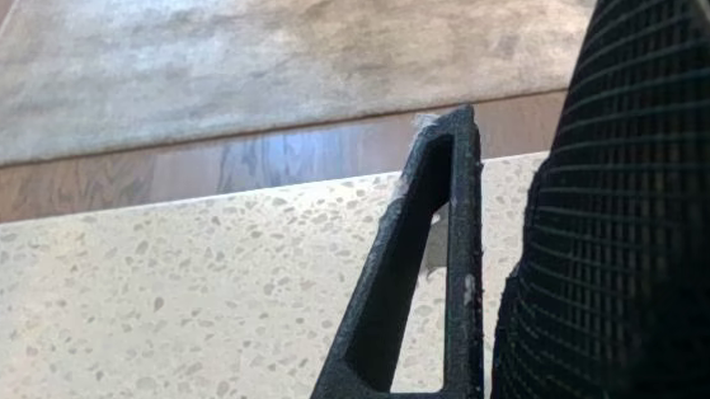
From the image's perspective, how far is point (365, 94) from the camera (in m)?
1.787

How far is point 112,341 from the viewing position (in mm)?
257

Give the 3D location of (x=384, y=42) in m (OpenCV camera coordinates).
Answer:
(0.076, -0.370, 1.932)

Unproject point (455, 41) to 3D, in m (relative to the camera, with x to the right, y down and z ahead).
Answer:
(0.240, -0.371, 1.898)

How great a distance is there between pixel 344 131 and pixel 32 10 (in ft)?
3.480

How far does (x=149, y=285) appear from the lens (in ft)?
0.890

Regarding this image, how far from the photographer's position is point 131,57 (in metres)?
2.039

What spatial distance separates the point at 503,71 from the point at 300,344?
1.603 metres

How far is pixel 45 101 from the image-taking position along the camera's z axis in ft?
6.403

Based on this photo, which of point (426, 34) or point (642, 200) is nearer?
point (642, 200)

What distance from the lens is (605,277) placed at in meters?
0.060

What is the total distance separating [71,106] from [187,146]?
0.346 m

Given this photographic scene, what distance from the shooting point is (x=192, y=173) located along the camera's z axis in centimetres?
167.3

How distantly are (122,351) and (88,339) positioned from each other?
0.013 meters

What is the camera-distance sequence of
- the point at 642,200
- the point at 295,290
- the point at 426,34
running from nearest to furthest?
1. the point at 642,200
2. the point at 295,290
3. the point at 426,34

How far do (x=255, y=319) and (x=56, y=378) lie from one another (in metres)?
0.057

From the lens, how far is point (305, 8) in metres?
2.103

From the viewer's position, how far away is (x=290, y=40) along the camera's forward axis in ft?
6.557

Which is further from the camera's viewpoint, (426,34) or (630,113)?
(426,34)

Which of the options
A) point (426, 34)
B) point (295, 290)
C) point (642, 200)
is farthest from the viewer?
point (426, 34)

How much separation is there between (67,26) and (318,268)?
2111 mm

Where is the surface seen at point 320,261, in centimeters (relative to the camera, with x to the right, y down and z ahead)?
(-1.0, 1.9, 26.5)
